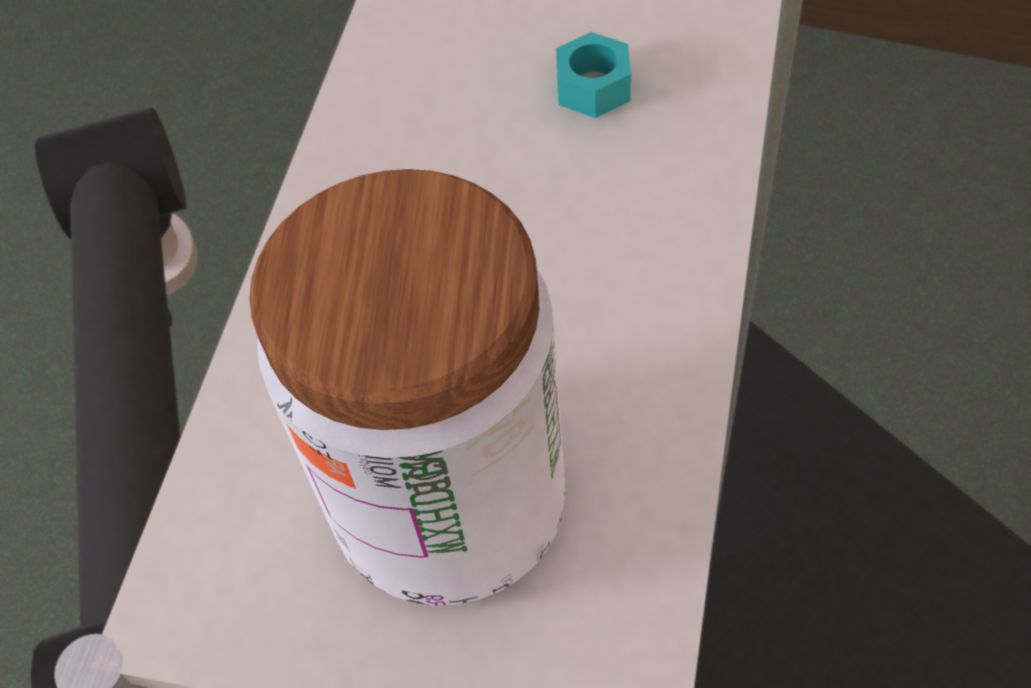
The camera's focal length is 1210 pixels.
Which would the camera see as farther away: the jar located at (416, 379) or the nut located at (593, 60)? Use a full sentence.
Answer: When the jar located at (416, 379) and the nut located at (593, 60) are compared by camera distance, the farther is the nut.
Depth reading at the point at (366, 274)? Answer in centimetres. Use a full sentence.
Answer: Looking through the camera, the point at (366, 274) is about 25.8 cm away.
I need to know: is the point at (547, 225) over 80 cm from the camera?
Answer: no
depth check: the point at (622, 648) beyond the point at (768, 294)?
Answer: no
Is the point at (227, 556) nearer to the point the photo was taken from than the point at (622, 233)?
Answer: yes
